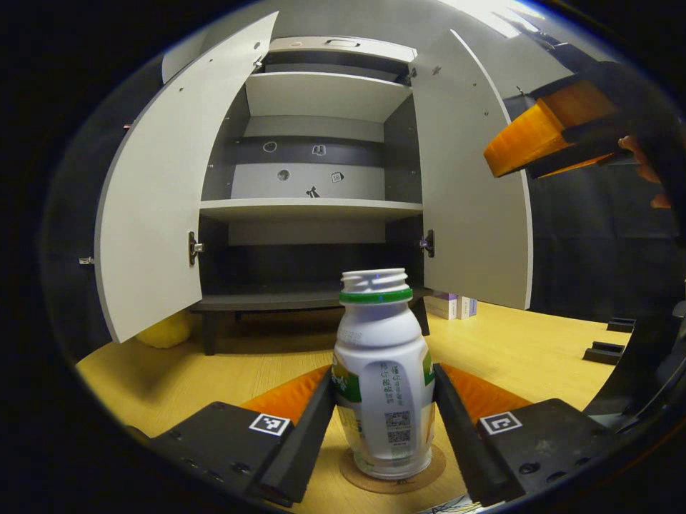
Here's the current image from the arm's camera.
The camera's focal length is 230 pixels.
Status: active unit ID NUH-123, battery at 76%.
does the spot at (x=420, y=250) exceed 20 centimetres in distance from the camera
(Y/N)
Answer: Y
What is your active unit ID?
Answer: NUH-123
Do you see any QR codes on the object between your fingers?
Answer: Yes, on its label.
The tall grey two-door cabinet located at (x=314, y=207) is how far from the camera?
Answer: 44.7 centimetres
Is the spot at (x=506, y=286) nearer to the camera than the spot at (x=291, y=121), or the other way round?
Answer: the spot at (x=506, y=286)
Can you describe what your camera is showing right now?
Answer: A white plastic bottle with a green ring stands between two gripper fingers on a wooden surface, in front of an open cabinet with empty shelves, with another gripper-like orange and black device at the right.
